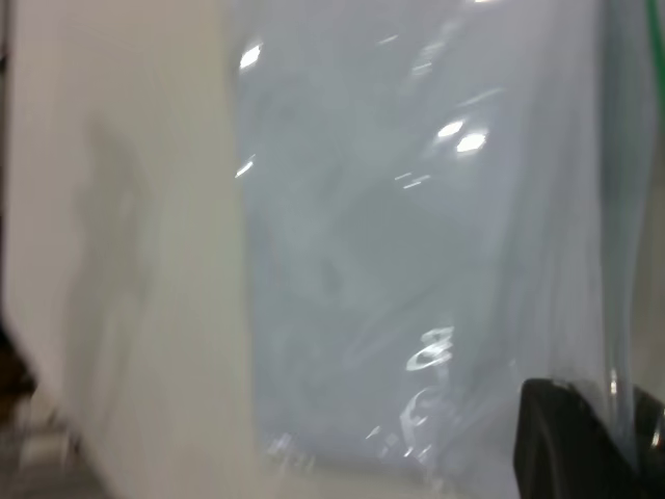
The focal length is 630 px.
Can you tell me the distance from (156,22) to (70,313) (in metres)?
0.26

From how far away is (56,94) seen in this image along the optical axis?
53.7cm

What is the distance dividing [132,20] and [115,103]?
0.188ft

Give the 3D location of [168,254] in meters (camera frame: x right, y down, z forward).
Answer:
(-0.093, 0.000, 0.374)

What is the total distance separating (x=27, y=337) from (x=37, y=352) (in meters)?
0.04

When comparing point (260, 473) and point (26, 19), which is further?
point (26, 19)

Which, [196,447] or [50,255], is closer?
[196,447]

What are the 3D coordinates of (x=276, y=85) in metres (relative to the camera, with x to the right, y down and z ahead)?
(-0.022, -0.076, 0.284)

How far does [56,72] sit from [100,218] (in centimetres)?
16.1

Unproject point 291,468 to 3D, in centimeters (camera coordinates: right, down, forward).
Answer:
(-1.6, 9.4, 27.9)

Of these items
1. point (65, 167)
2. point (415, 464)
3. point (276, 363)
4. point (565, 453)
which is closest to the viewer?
point (565, 453)

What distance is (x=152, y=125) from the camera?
1.264 ft

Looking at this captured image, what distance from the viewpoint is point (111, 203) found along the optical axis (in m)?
0.44

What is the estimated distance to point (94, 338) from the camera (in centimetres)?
47.5

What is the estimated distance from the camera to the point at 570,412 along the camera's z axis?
0.359 ft

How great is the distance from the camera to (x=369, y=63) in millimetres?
237

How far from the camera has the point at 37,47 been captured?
1.892ft

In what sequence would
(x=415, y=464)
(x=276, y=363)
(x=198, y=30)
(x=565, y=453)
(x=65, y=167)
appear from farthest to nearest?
1. (x=65, y=167)
2. (x=198, y=30)
3. (x=276, y=363)
4. (x=415, y=464)
5. (x=565, y=453)

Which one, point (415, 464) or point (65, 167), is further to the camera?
point (65, 167)

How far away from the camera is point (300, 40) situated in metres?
0.27

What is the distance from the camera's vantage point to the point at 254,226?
29.9 centimetres

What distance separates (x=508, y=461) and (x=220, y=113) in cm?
21.5
